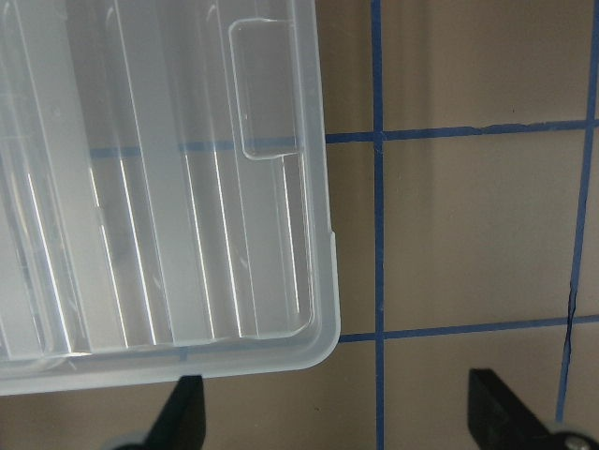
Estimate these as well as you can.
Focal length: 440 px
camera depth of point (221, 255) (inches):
19.6
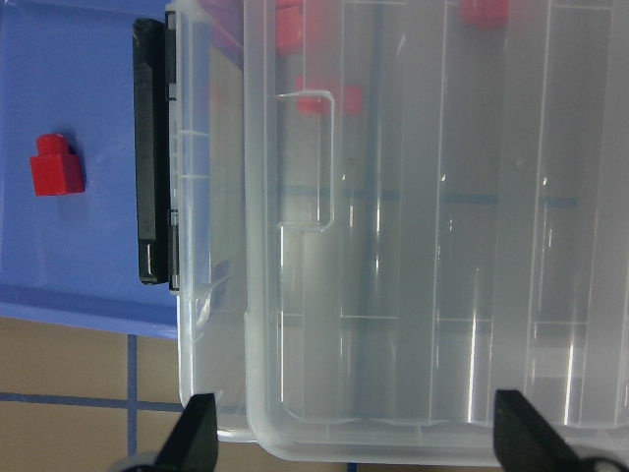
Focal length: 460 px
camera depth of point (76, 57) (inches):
17.3
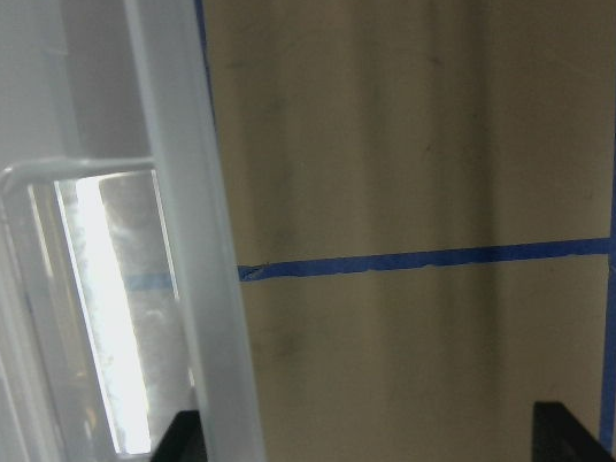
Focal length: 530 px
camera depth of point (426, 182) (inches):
12.2
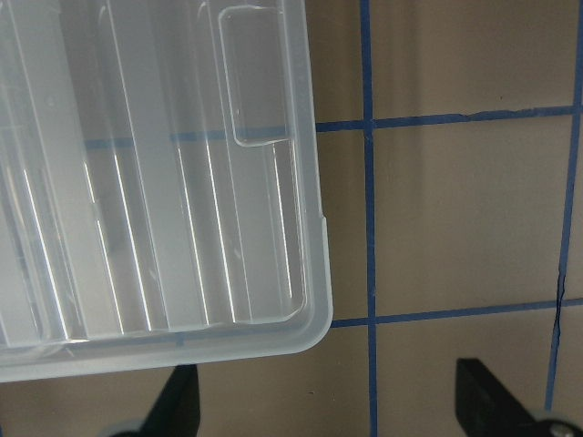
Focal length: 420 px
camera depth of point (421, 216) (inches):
19.5
